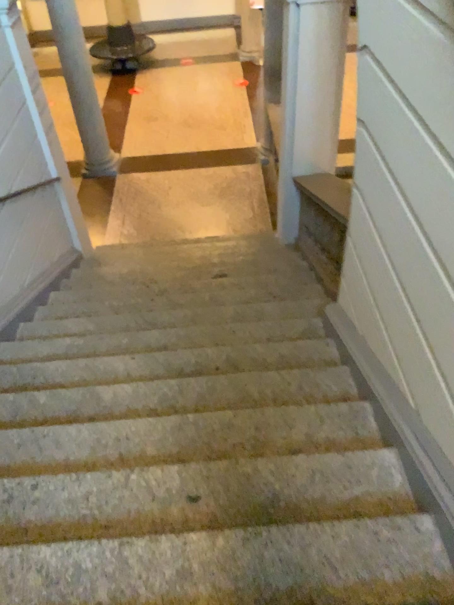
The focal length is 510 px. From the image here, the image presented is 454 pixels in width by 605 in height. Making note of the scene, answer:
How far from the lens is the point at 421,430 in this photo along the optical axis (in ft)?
6.27

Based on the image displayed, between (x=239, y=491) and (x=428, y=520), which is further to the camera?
(x=239, y=491)

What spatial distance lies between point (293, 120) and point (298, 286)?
1.50 meters

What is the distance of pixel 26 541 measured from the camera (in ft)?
6.06

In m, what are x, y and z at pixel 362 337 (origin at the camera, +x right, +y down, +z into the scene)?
(0.73, 0.22, 2.71)

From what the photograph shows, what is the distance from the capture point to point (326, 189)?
13.4ft

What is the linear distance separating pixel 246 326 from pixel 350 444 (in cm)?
147

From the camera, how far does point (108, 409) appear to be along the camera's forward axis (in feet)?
8.55

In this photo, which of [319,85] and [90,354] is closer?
[90,354]

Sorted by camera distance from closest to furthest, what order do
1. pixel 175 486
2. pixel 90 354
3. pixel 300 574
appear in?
pixel 300 574
pixel 175 486
pixel 90 354

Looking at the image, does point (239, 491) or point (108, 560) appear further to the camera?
point (239, 491)

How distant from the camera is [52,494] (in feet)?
6.55

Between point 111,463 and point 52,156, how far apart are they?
323 centimetres

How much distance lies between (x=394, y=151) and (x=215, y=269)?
117 inches

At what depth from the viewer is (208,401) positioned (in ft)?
8.55

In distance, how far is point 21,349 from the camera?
339 centimetres

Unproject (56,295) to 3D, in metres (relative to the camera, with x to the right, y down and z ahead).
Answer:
(-1.47, -0.01, 4.41)

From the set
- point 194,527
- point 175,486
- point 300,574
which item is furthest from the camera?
point 175,486

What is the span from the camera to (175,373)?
9.61 feet

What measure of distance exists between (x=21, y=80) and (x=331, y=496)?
3.77 m

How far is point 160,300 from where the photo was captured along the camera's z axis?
4.12 meters

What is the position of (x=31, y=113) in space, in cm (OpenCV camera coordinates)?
(-157, -147, 407)

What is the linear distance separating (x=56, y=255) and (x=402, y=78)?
3.51 meters
